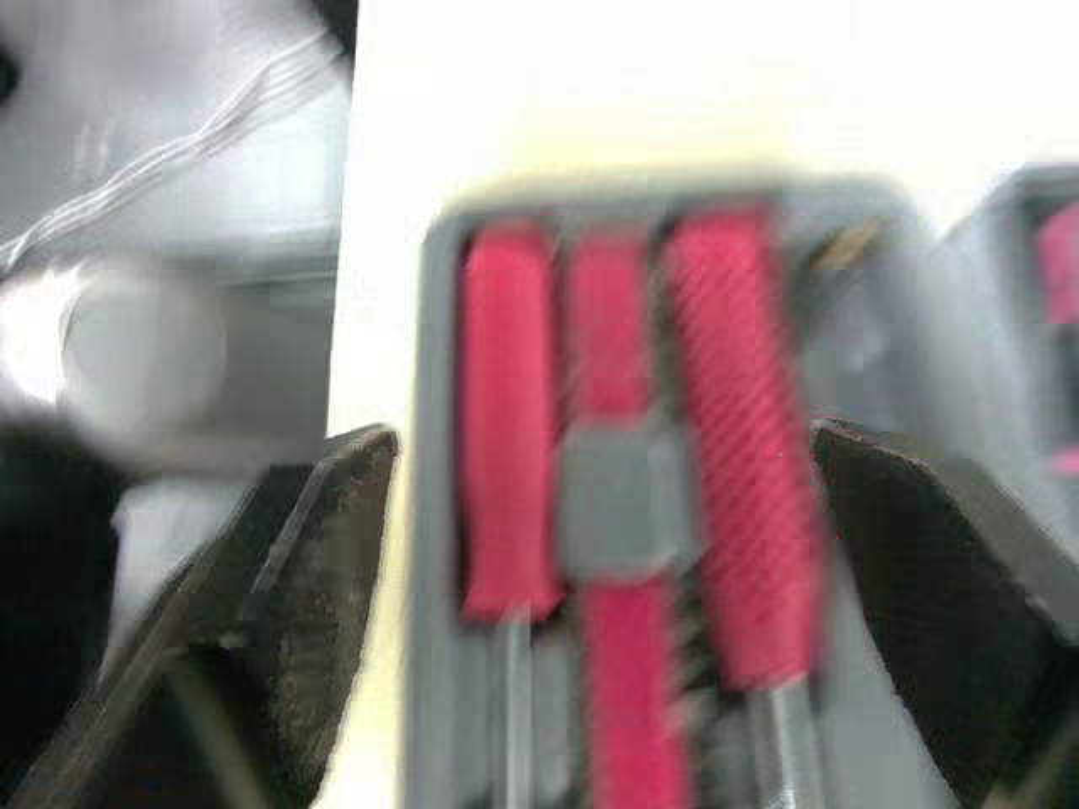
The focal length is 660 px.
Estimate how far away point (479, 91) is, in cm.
19.6
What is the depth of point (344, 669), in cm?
7.6
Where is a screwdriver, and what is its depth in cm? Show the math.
Position in the image: (508, 285)
Opposite edges: (464, 518), (552, 515)
Span in the image = sqrt((552 - 464)^2 + (518 - 515)^2) = 88 px
Real span: about 1.8 cm
Depth = focal length * real span / span in the image = 660 * 1.8 / 88 = 13.5 cm
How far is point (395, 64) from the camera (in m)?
0.202
